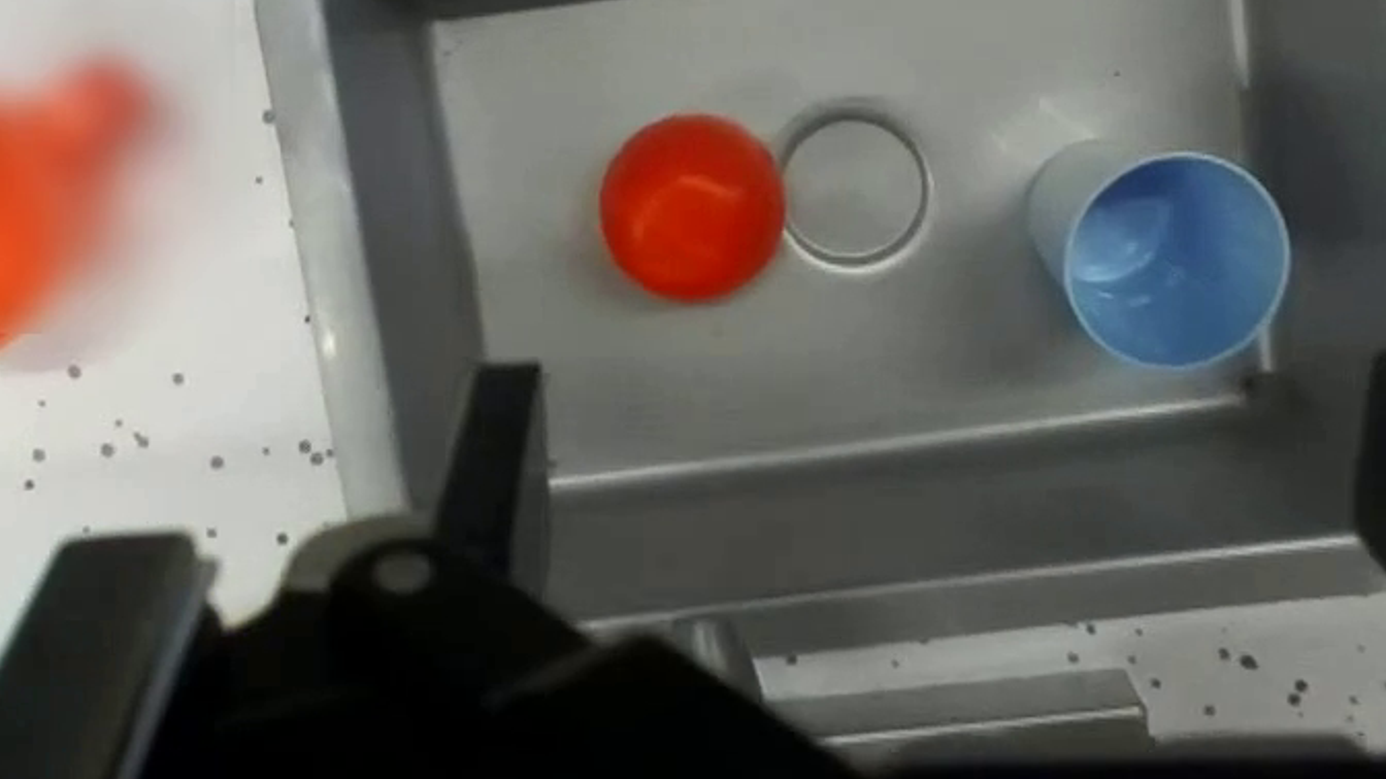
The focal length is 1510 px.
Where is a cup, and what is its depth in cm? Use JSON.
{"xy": [1178, 264], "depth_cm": 31.9}
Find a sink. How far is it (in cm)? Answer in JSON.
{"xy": [836, 374], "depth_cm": 38.8}
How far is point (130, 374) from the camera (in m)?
0.344
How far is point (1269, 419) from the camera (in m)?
0.350
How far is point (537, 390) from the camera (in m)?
0.148
